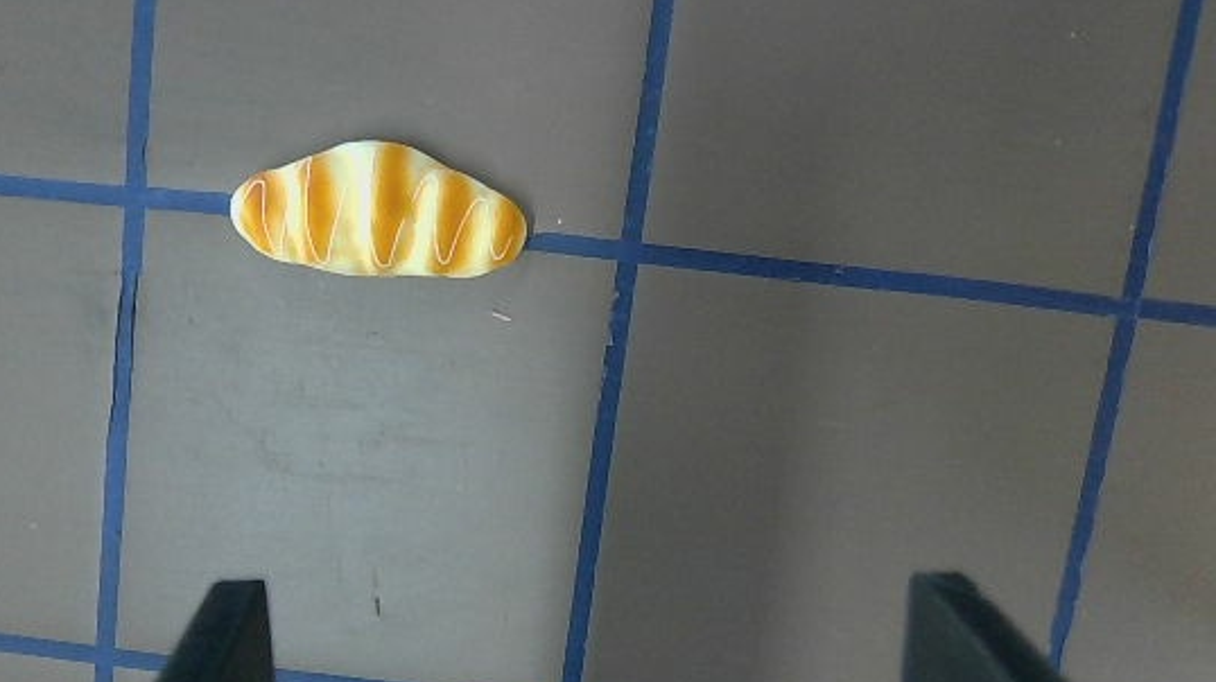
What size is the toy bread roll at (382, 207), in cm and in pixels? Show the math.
Actual span: about 12.9 cm
Edge pixels: (231, 204), (518, 211)
Span in pixels = sqrt((518 - 231)^2 + (211 - 204)^2) = 287 px
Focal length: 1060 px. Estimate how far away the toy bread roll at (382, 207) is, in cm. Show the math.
Distance = focal length * actual span / span in pixels = 1060 * 12.9 / 287 = 47.6 cm
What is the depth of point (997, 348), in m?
0.500
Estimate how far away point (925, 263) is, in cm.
49.5
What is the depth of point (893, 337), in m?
0.501
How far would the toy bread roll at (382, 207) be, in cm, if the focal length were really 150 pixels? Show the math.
Distance = focal length * actual span / span in pixels = 150 * 12.9 / 287 = 6.7 cm
